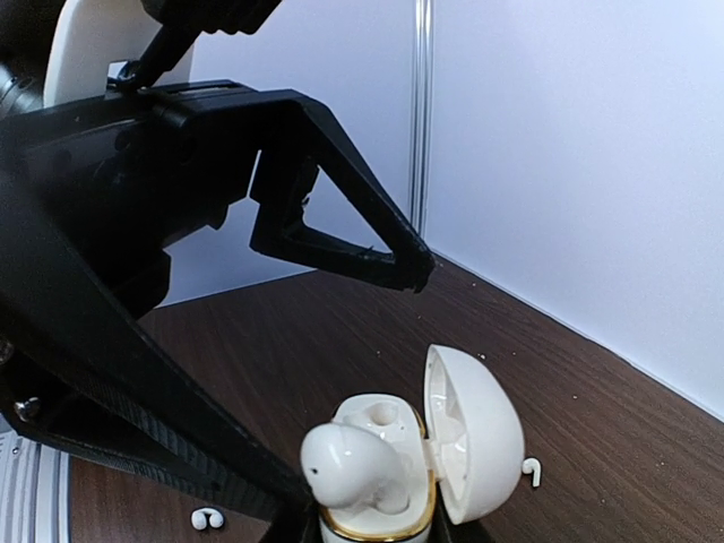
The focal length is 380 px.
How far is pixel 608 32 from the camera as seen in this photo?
15.82 inches

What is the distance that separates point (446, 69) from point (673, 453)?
2.492ft

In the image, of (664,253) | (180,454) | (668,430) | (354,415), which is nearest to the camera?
(180,454)

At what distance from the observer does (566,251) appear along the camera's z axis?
56.2cm

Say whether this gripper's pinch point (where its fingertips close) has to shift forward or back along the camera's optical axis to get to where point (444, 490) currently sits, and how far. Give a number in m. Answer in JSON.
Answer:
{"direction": "back", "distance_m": 0.026}

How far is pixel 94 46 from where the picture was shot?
67 mm

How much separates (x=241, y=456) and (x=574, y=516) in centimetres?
36.1

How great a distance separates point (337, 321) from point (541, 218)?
0.37 metres

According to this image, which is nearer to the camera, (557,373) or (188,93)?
(188,93)

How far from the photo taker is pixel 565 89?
1.624 ft

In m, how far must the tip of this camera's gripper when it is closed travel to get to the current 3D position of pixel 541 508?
0.30

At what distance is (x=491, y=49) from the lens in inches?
23.24

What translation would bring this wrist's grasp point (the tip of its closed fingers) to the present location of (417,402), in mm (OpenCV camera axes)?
(57, 99, 331)

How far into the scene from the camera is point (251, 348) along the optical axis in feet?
1.66

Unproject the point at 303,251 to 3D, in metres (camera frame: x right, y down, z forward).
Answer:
(-0.025, -0.007, 0.151)

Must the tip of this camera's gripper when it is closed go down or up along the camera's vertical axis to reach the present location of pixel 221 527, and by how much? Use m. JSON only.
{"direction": "down", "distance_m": 0.170}

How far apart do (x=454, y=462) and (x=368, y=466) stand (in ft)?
0.06

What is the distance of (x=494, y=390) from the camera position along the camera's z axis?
0.08m

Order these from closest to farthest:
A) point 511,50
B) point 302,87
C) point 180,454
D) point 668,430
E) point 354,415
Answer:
point 180,454 → point 354,415 → point 668,430 → point 511,50 → point 302,87

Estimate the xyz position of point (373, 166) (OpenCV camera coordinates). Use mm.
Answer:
(13, -215, 788)

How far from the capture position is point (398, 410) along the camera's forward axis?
0.286 feet

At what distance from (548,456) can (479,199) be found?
0.50m

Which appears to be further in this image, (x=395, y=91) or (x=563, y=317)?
(x=395, y=91)

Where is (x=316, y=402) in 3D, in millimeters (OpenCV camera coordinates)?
(-59, 152, 420)

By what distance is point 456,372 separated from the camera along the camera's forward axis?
83 millimetres

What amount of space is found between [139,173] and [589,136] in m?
0.58
